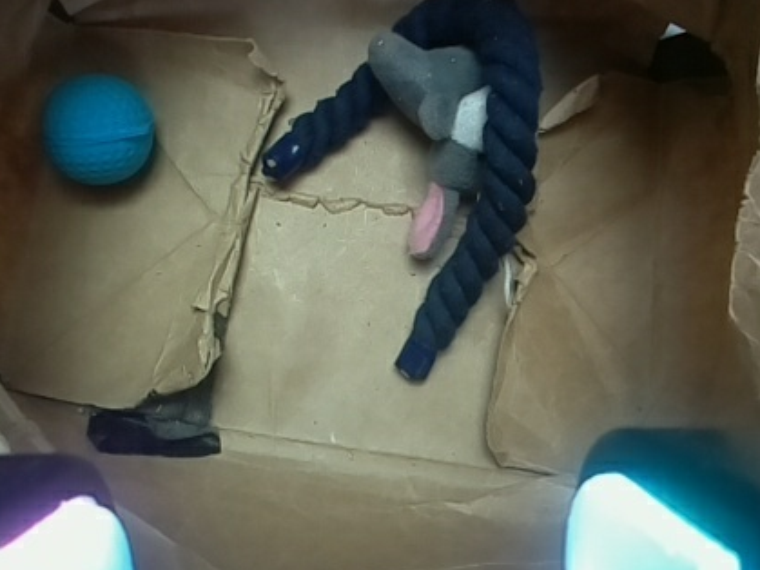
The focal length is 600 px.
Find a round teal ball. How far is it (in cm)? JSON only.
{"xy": [98, 127], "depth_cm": 20.7}
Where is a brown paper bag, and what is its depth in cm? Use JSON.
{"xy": [361, 380], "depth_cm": 22.6}
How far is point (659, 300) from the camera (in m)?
0.21
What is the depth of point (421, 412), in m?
0.22
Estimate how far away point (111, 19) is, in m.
0.24
